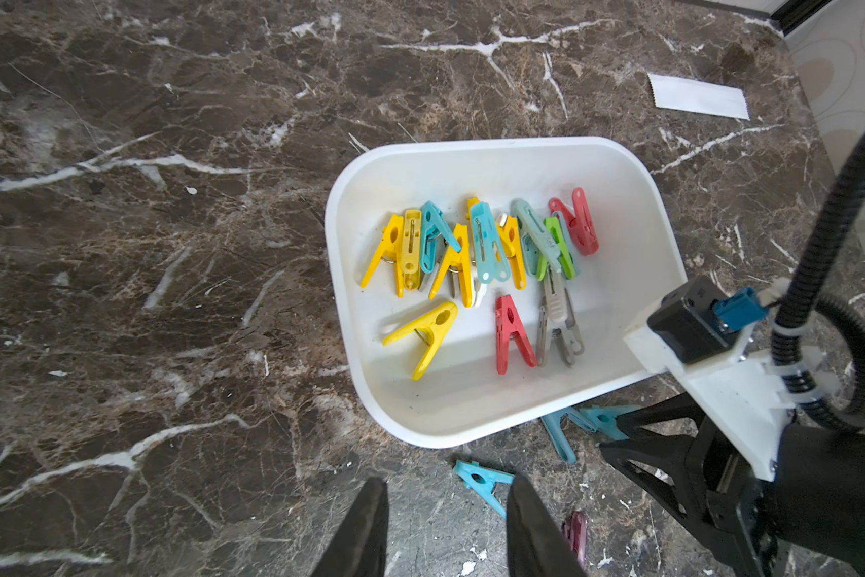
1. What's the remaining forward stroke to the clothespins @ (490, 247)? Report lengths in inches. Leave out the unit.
6.6
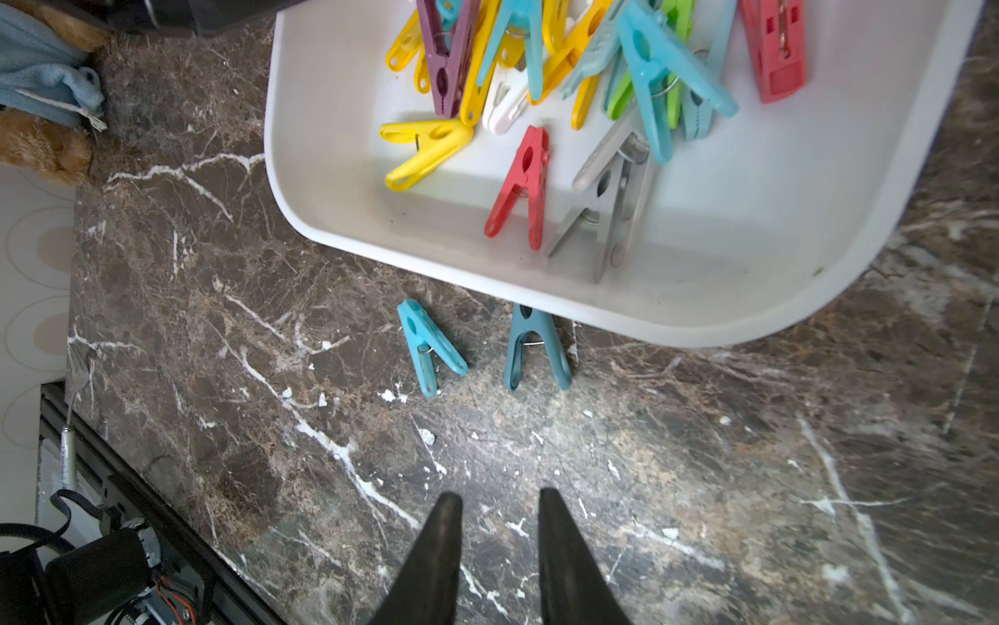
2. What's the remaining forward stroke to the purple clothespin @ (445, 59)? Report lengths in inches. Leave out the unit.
5.8
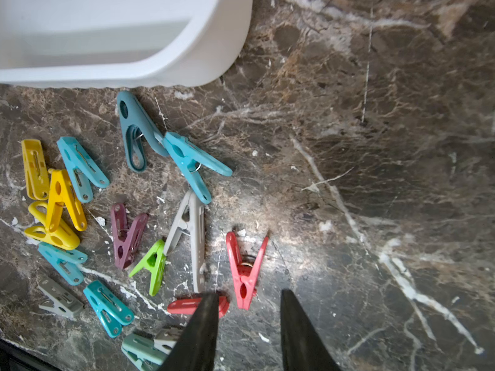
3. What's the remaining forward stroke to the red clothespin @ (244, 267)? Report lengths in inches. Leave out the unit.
2.2
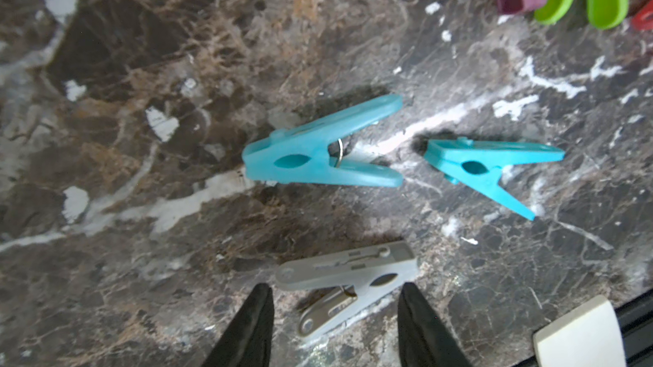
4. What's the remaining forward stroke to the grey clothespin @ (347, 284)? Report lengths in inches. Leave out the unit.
0.4
